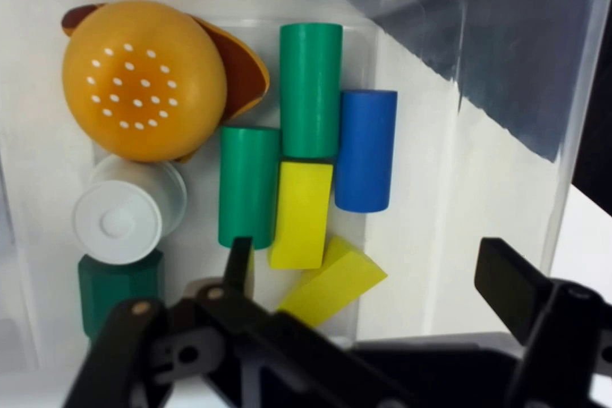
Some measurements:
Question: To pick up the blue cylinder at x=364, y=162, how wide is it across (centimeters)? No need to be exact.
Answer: Around 3 cm, I'd say.

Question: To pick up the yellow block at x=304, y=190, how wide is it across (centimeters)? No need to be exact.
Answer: Around 3 cm, I'd say.

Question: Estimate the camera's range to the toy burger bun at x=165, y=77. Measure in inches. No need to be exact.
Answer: Roughly 7 in.

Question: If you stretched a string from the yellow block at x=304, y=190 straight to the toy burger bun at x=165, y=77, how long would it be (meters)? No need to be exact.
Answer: That's roughly 0.09 m.

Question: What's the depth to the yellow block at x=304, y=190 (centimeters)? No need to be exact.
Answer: The yellow block at x=304, y=190 sits about 21 cm away.

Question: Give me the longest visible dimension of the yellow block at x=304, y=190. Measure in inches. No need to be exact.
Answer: About 2 in.

